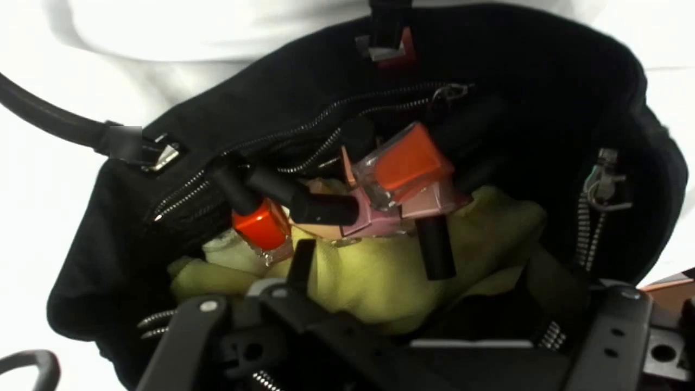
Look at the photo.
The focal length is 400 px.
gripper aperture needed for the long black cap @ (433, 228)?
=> About 0.017 meters, judging by the image.
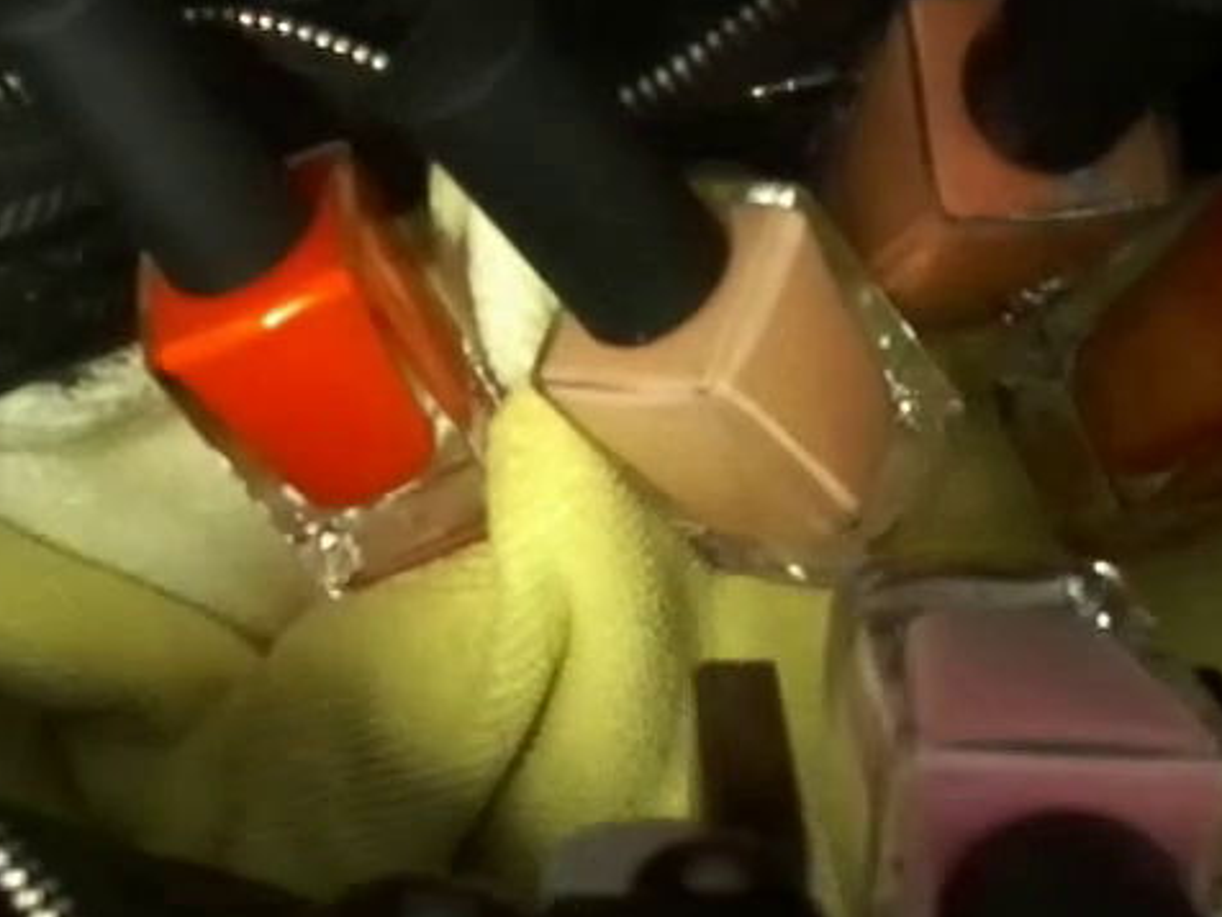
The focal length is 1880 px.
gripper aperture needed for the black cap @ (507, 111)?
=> About 0.016 meters, judging by the image.
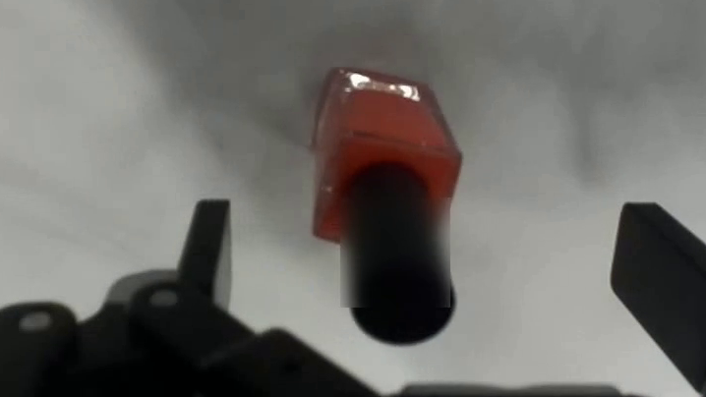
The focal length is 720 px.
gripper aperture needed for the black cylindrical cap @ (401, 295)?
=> About 0.017 meters, judging by the image.
